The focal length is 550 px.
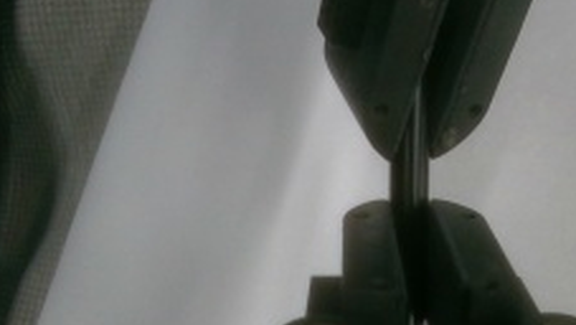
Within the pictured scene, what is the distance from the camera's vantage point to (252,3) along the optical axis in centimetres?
15.1

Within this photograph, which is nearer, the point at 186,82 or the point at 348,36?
the point at 348,36

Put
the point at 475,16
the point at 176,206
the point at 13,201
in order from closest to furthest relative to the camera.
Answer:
the point at 475,16 < the point at 176,206 < the point at 13,201

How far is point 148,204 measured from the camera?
5.81 inches

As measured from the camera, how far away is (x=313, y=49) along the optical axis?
152 millimetres

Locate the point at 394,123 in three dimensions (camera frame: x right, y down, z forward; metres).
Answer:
(0.018, -0.007, 0.093)

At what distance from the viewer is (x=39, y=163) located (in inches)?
6.93

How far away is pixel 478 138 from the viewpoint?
157mm

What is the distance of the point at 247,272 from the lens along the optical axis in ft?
0.491

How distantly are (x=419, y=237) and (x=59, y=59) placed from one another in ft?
0.427

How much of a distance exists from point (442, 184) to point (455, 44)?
0.074 meters

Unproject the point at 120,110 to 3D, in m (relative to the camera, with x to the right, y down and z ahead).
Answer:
(-0.042, -0.013, 0.148)

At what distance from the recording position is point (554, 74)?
0.524 feet

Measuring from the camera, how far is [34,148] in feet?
0.578

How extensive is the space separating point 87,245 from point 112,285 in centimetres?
1.2

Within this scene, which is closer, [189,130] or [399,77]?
[399,77]

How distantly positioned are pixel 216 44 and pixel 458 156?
0.074 meters

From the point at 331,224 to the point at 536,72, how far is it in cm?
7.7

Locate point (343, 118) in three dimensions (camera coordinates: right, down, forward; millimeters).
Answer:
(16, -12, 153)

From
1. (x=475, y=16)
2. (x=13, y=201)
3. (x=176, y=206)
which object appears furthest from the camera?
(x=13, y=201)

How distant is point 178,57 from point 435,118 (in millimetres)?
78

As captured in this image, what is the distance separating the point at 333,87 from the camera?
153 millimetres
